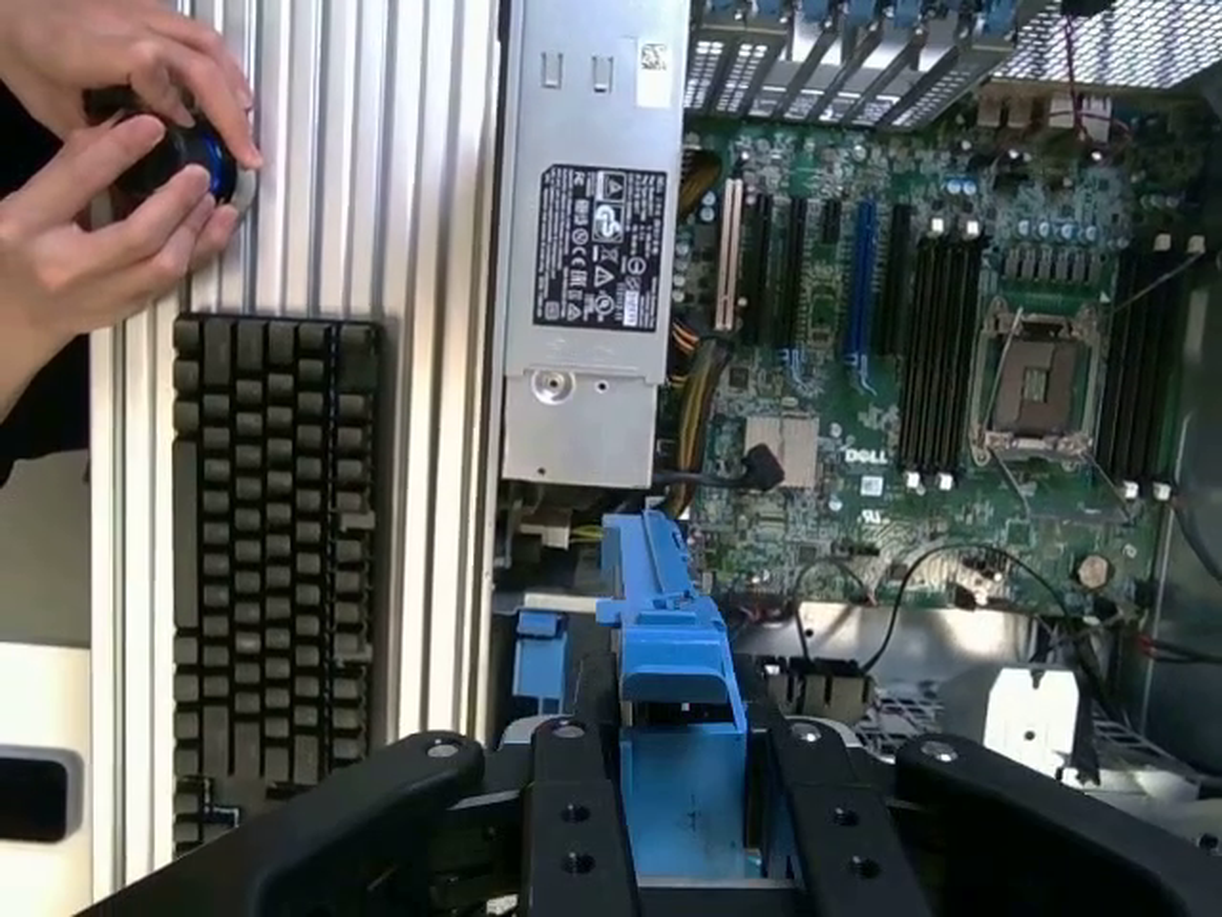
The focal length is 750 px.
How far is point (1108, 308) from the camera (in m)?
0.457
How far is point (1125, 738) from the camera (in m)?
0.443
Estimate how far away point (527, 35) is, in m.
0.294
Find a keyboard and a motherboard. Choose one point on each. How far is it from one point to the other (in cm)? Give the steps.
Keyboard: pixel (273, 392), depth ≈ 44.1 cm
Motherboard: pixel (951, 371), depth ≈ 45.8 cm
Gap in the image plane ≈ 40.8 cm
Depth gap = 45.8 - 44.1 = 1.7 cm
Distance = √(gap in the image plane² + depth gap²) = √(40.8² + 1.7²) = 40.8 cm
